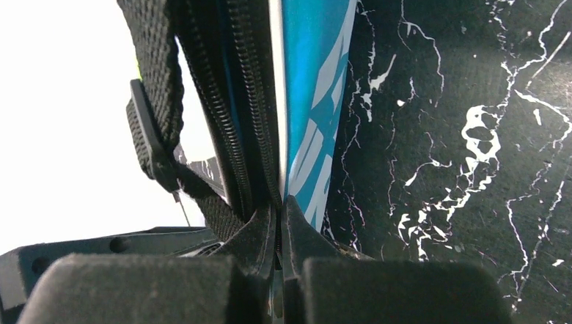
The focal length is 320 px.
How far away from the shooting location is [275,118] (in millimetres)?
103

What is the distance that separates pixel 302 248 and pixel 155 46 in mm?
64

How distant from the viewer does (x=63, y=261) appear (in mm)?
35

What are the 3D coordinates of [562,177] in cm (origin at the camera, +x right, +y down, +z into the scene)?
(18.0, 1.0, 20.5)

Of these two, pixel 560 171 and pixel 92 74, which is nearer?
pixel 560 171

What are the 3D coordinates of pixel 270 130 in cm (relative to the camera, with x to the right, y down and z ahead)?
(-0.5, -1.0, 10.4)

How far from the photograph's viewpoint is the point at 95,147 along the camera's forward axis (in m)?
0.591

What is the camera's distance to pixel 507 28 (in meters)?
0.190

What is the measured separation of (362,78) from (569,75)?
0.444 ft

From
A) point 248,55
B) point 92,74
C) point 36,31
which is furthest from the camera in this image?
point 92,74

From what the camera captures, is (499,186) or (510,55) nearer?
(510,55)

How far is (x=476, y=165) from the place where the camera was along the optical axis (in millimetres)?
240

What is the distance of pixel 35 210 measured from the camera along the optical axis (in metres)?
0.544

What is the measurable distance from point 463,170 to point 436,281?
0.250 m

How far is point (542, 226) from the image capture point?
0.228m

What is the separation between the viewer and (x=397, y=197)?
12.05 inches

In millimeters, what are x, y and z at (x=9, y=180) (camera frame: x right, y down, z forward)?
(-450, 30, 506)

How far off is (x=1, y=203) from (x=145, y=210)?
0.249m

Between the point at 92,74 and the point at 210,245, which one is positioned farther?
the point at 92,74

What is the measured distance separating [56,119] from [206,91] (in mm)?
583

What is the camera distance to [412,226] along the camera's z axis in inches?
12.17

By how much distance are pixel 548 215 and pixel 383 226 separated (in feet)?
0.471

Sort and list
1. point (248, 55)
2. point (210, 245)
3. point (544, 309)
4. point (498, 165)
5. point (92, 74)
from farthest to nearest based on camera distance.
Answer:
point (92, 74), point (544, 309), point (498, 165), point (210, 245), point (248, 55)
